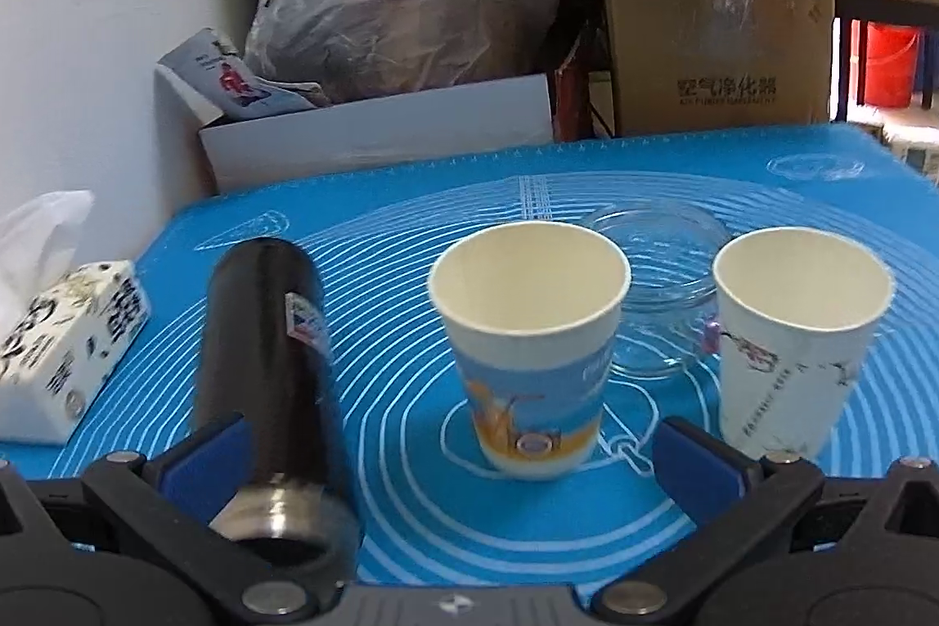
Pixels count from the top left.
Q: A crop window starts centred on the image; to move it farther from the tissue box located at (29, 388), should it slide left or right?
A: Right.
Q: In a horizontally flipped copy of this photo, which side would the blue-printed paper cup located at (525, 295) be on compared with the printed cup located at (802, 295), right or left?
A: Right.
Q: Suppose wrapping paper unrolled sideways across the frame reached the blue-printed paper cup located at (525, 295) first and the printed cup located at (802, 295) second. Which edge, right or left, did it start at?
A: Left.
Q: Assuming grippers parked at each side edge of the image and the closer one picks things up, will the right gripper pick up the tissue box located at (29, 388)?
A: No.
